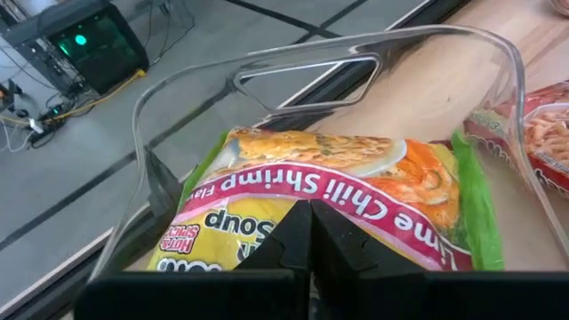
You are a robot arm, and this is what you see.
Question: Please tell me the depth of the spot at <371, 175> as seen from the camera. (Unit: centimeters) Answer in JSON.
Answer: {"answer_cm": 11.1}

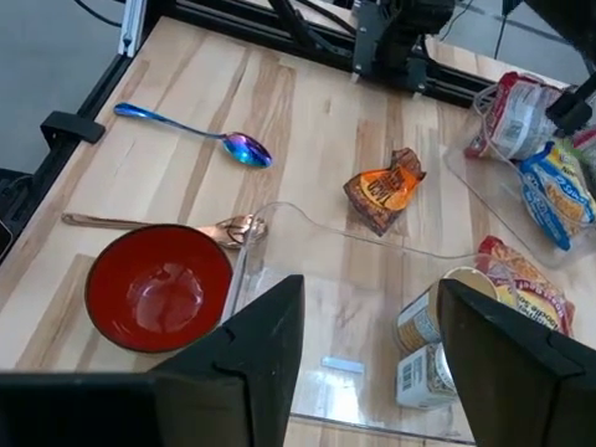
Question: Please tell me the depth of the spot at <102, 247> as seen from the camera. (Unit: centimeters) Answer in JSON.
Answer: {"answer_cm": 42.2}

